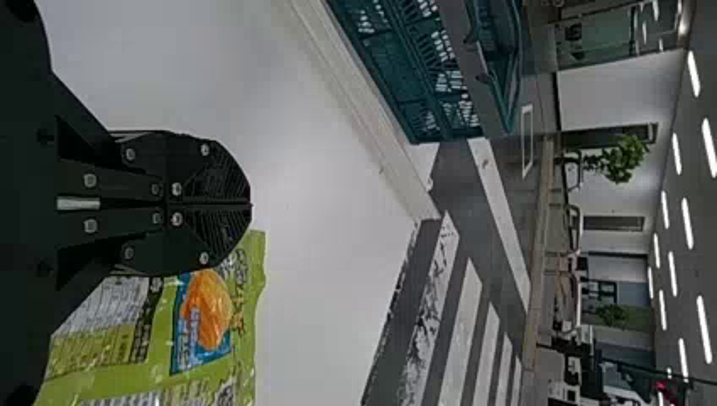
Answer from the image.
How far into the scene is the spot at (x=697, y=65), counting from the camera? 7.23 m
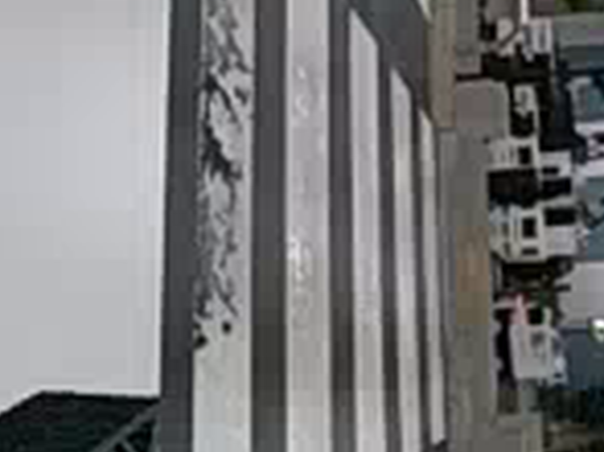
How far into the scene is the spot at (x=351, y=211), counting from the camera? 4.14 m
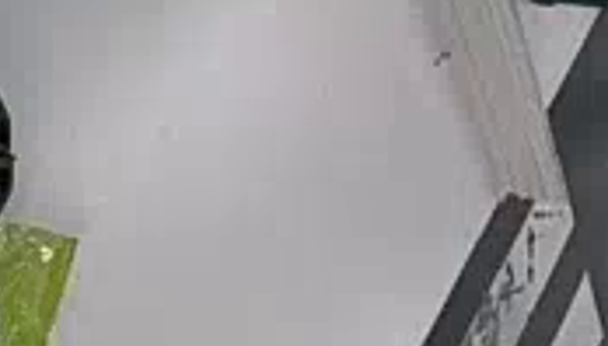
How far into the scene is the spot at (x=330, y=75), counting from the camera? 0.35 m
